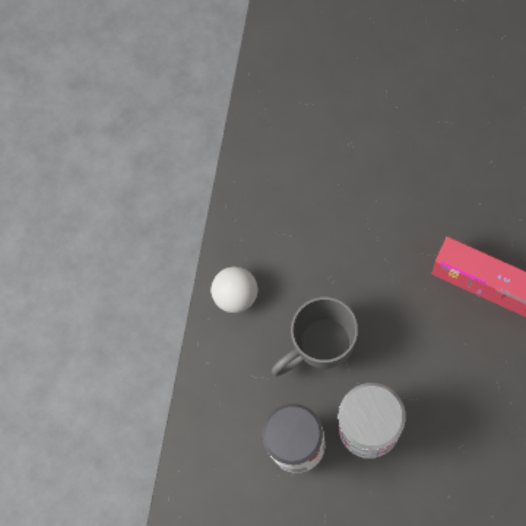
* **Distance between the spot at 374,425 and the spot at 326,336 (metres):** 0.173
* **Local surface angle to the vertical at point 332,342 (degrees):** 90
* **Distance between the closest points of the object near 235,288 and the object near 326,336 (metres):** 0.061
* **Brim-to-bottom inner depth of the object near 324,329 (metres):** 0.074
